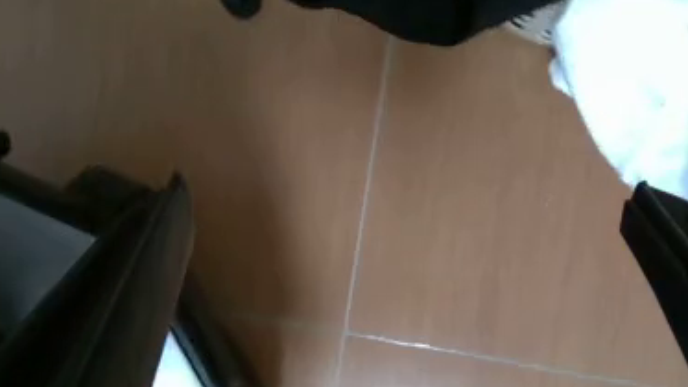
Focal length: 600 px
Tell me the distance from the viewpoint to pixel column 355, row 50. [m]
0.670 m
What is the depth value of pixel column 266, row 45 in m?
0.685 m
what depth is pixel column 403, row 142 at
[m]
0.664 m
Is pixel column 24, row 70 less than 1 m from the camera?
yes
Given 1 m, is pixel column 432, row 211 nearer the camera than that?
yes
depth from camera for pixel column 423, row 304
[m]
0.658 m
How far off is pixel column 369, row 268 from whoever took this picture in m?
0.669 m
